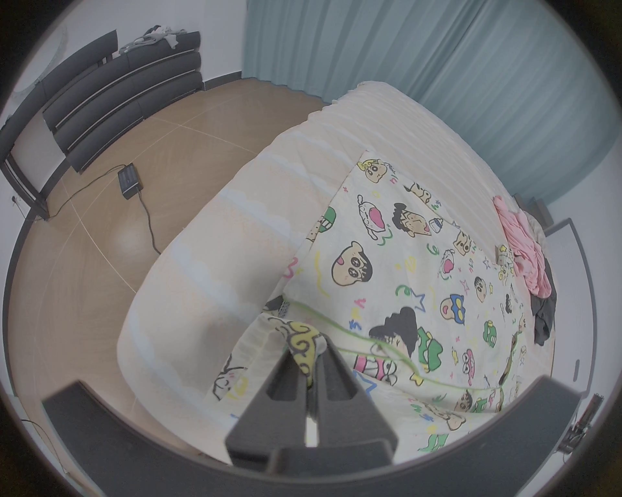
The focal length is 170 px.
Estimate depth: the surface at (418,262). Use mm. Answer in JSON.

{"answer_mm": 176}

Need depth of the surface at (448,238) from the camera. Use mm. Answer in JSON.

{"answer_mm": 218}

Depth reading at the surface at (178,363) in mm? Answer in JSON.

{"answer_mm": 88}

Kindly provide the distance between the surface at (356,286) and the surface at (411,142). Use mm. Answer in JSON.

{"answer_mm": 417}

